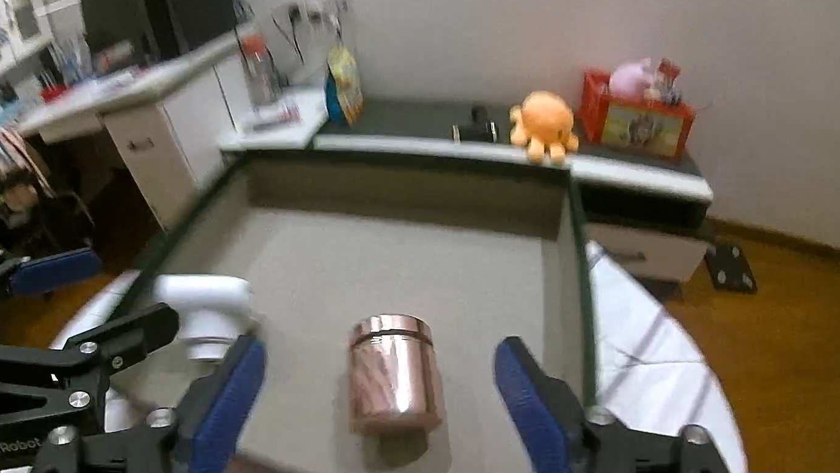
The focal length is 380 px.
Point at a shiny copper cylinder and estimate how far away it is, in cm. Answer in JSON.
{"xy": [396, 387], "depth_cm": 16.0}
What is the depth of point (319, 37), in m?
1.11
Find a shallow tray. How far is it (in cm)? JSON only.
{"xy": [335, 238], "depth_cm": 29.7}
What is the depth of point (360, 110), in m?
1.17
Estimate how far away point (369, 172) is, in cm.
29.5
